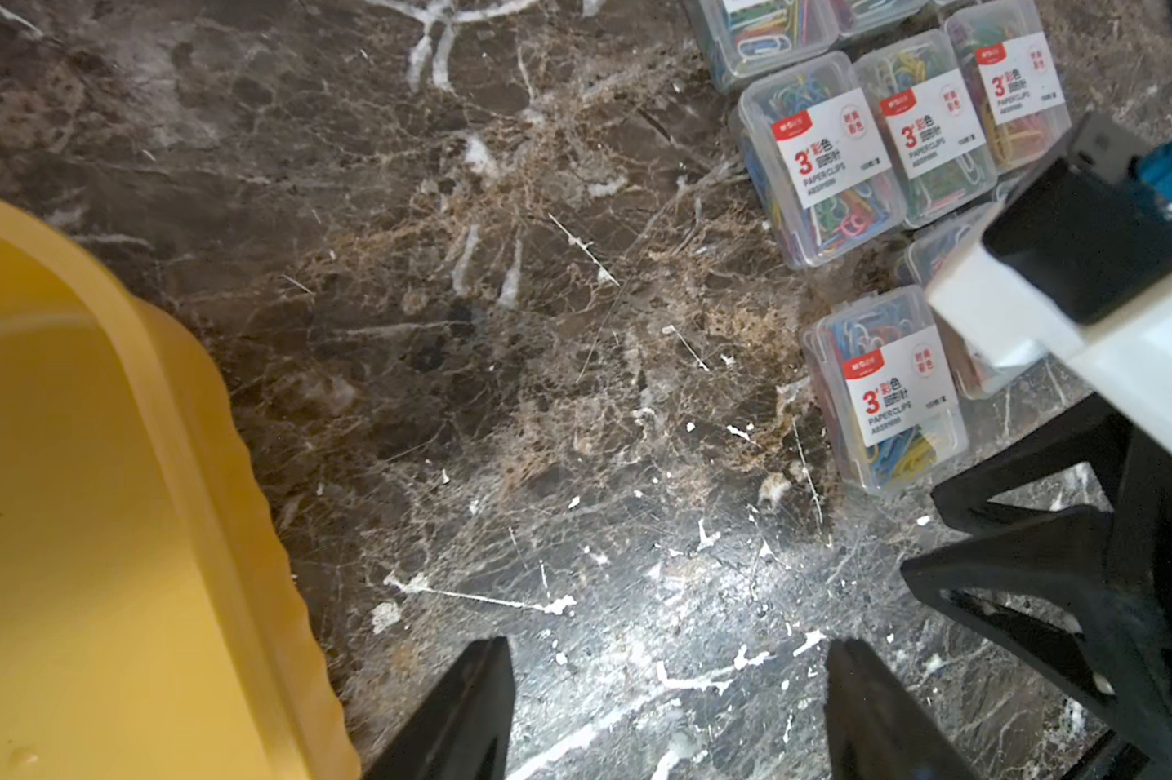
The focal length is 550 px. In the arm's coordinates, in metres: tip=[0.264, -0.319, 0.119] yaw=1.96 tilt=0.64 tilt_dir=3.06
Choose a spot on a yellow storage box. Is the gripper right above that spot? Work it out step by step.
Yellow storage box: at (169, 391)
Going straight down, the gripper lands at: (569, 533)
Offset right in the image: about -0.091 m
Offset up in the image: about 0.046 m
Image right, in the arm's axes = (cos(yaw), sin(yaw)) = (cos(1.96), sin(1.96)) = (-0.379, 0.925)
Image up, in the arm's axes = (-sin(yaw), cos(yaw)) = (-0.925, -0.379)
Move = offset right * image right + offset up * image up = -0.091 * (-0.379, 0.925) + 0.046 * (-0.925, -0.379) = (-0.008, -0.102) m
Goal = tip + move = (0.264, -0.319) + (-0.008, -0.102) = (0.256, -0.421) m
Distance to move = sqrt((-0.008)^2 + (-0.102)^2) = 0.102 m
Lined up (within 0.02 m)? 0.102 >= 0.02, so no
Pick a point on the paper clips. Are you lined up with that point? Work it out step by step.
Paper clips: at (839, 161)
Going straight down, the gripper lands at: (569, 533)
Offset right in the image: about 0.098 m
Offset up in the image: about 0.132 m
Image right, in the arm's axes = (cos(yaw), sin(yaw)) = (cos(1.96), sin(1.96)) = (-0.379, 0.925)
Image up, in the arm's axes = (-sin(yaw), cos(yaw)) = (-0.925, -0.379)
Move = offset right * image right + offset up * image up = 0.098 * (-0.379, 0.925) + 0.132 * (-0.925, -0.379) = (-0.159, 0.041) m
Goal = tip + move = (0.264, -0.319) + (-0.159, 0.041) = (0.105, -0.278) m
Distance to move = sqrt((-0.159)^2 + 0.041^2) = 0.164 m
Lined up (within 0.02 m)? 0.164 >= 0.02, so no
